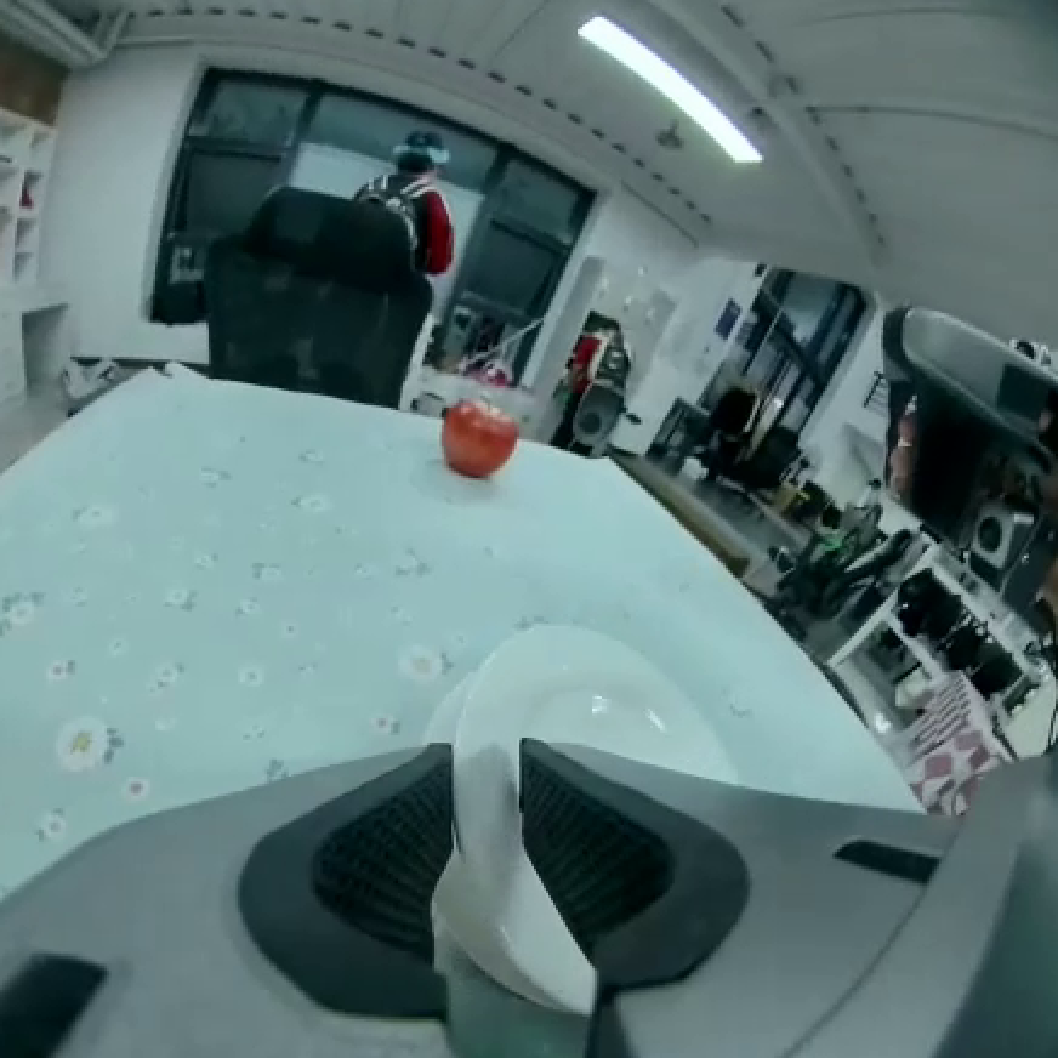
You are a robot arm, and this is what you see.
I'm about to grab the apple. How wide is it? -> I'd estimate 3.1 inches.
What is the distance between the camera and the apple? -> Estimated at 13.8 inches.
